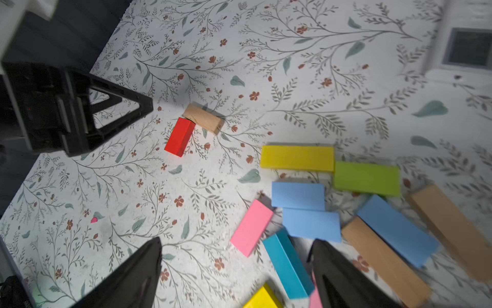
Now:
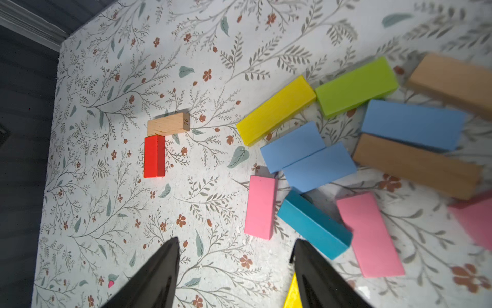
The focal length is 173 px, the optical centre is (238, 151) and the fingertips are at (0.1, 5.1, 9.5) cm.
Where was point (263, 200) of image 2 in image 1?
[256, 223]
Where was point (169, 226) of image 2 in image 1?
[167, 200]
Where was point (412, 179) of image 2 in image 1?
[378, 271]
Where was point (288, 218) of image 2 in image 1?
[270, 248]
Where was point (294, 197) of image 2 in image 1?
[283, 235]
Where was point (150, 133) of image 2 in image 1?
[185, 115]
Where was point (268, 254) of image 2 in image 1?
[240, 267]
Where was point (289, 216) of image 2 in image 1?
[271, 248]
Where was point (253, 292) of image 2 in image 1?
[214, 291]
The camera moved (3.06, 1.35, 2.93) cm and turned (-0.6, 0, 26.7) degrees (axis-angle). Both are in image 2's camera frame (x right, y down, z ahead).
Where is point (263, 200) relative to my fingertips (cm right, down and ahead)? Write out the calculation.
In image 1: (256, 223)
Lens distortion: small, but non-square pixels can throw off triangulation
Estimated depth ≈ 18.5 cm
Right of the camera ≈ 2.7 cm
Down from the camera ≈ 4.9 cm
Offset = (right, down, depth) - fingertips = (2.7, 4.9, 18.5) - (0.1, 5.1, 9.5) = (2.6, -0.2, 9.0) cm
Is that point where the fingertips would close? no
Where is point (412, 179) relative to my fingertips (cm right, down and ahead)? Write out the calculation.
In image 1: (378, 271)
Lens distortion: small, but non-square pixels can throw off triangulation
Estimated depth ≈ 13.7 cm
Right of the camera ≈ 13.9 cm
Down from the camera ≈ 2.1 cm
Offset = (right, down, depth) - fingertips = (13.9, 2.1, 13.7) - (0.1, 5.1, 9.5) = (13.8, -3.0, 4.2) cm
Is that point where the fingertips would close? no
